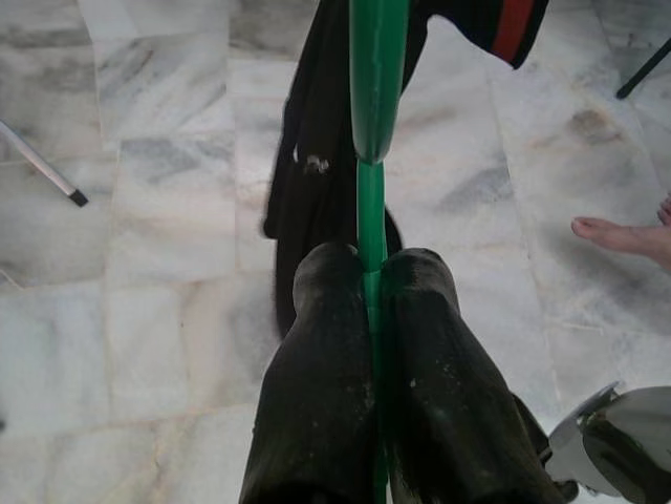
So how far is the surface at 93,225 from the surface at 57,454?
Roughly 43.0 cm in a straight line.
So how far is the surface at 141,84 from the surface at 549,196?
Roughly 96.1 cm in a straight line.
So how far is the surface at 46,193 from the surface at 643,435?
Roughly 106.1 cm in a straight line.
Need to know the nearer one: the surface at 643,435 or the surface at 549,196.
It's the surface at 643,435.
Depth of the surface at 165,340 from the viewer?
I'd estimate 78.9 cm.
